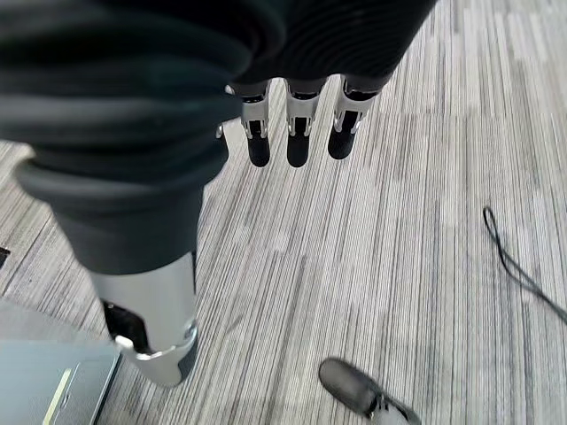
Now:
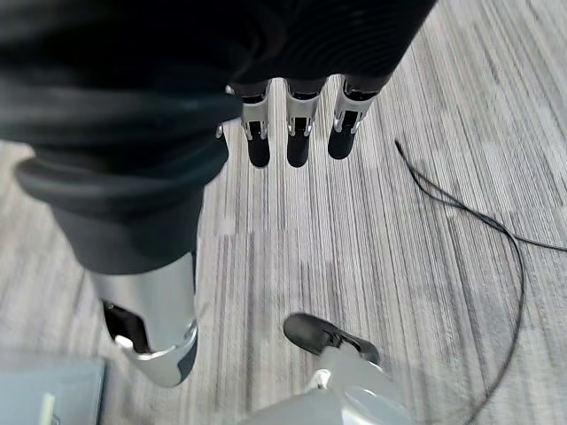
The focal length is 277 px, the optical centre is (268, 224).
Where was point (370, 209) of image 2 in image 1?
[440, 269]
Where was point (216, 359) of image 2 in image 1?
[238, 380]
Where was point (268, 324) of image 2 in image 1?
[303, 359]
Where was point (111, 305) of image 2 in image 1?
on the gripper
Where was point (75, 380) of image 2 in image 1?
[93, 359]
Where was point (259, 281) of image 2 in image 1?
[302, 309]
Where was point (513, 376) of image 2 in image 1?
out of view
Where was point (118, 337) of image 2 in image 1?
on the gripper
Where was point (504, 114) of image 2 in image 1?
out of view
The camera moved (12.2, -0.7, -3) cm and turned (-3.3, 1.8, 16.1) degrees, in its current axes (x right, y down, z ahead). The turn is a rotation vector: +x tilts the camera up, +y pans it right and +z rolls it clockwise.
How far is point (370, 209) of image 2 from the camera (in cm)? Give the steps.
In image 1: (440, 269)
Lens distortion: small
Without the rotation = (440, 269) rotated by (3.3, -1.8, -16.1) degrees = (431, 205)
Disparity in x = 431 − 370 = 61 px
Pixels from centre = 431 − 268 = 163 px
Depth = (focal length × move right − pixels from centre × move ahead) / disparity = (277 × 12.2 − 163 × (-3)) / 61 = (3379.4 − (-489)) / 61 = 3868.4 / 61 = 63.4 cm
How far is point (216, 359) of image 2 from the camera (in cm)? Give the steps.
In image 1: (238, 380)
Lens distortion: small
Without the rotation = (238, 380) rotated by (3.3, -1.8, -16.1) degrees = (271, 363)
Disparity in x = 271 − 216 = 55 px
Pixels from centre = 271 − 268 = 3 px
Depth = (focal length × move right − pixels from centre × move ahead) / disparity = (277 × 12.2 − 3 × (-3)) / 55 = (3379.4 − (-9)) / 55 = 3388.4 / 55 = 61.6 cm
